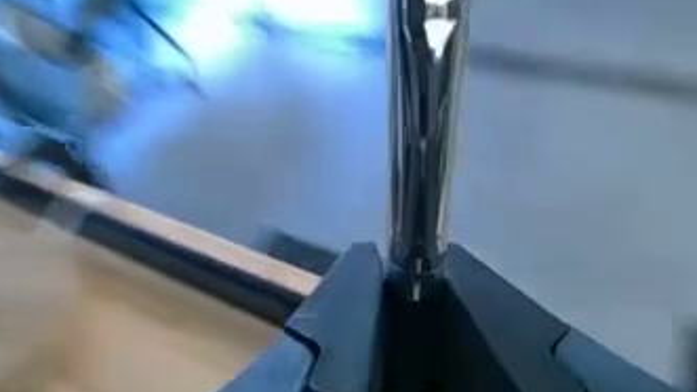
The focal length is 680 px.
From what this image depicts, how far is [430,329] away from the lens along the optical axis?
92 mm

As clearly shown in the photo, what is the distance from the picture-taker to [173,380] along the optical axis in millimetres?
437

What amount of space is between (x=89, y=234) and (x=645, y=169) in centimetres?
136.7

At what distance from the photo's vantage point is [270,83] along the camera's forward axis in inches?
88.13

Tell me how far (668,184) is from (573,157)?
224mm

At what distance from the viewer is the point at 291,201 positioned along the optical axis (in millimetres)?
1820

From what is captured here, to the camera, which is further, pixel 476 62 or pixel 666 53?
pixel 476 62

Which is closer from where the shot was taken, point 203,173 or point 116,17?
point 203,173

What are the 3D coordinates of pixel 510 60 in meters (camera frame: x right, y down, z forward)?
(0.476, -0.400, 1.989)

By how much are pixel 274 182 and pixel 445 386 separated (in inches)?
71.54

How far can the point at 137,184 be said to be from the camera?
2044 mm

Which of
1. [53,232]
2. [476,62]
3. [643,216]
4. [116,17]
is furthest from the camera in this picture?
[116,17]

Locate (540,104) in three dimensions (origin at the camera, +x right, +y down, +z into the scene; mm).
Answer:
(514, -248, 1825)

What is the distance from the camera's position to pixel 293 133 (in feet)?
6.638

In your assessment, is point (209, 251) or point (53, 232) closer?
point (209, 251)

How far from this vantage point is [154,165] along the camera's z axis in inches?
82.23

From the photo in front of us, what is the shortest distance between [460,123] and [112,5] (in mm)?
1213

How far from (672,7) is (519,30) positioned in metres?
0.441

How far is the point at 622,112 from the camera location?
1.720 meters

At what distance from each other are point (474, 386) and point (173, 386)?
38.8cm

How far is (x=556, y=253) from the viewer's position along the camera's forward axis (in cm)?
148.1

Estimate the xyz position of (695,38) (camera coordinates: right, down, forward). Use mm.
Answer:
(952, -431, 1843)

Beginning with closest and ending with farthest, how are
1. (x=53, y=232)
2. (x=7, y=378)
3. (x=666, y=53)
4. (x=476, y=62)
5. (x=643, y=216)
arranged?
1. (x=7, y=378)
2. (x=53, y=232)
3. (x=643, y=216)
4. (x=666, y=53)
5. (x=476, y=62)
